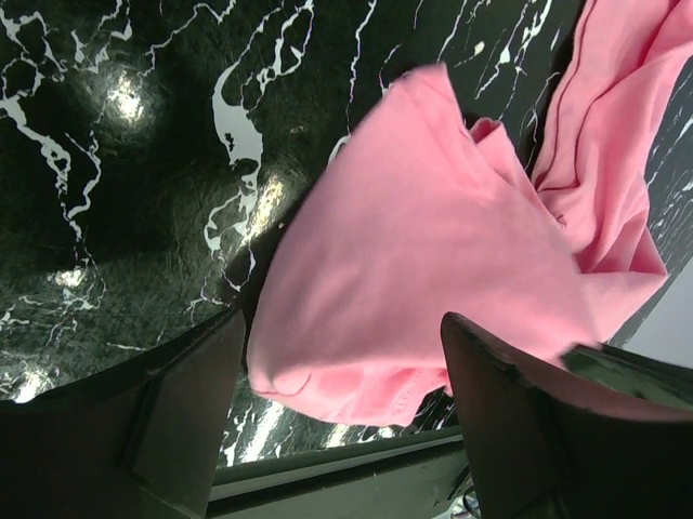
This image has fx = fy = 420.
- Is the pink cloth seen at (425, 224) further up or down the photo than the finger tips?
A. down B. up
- B
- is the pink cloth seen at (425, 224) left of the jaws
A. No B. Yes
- A
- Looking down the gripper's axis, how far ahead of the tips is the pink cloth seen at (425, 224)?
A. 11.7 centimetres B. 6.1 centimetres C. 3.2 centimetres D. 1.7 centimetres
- B
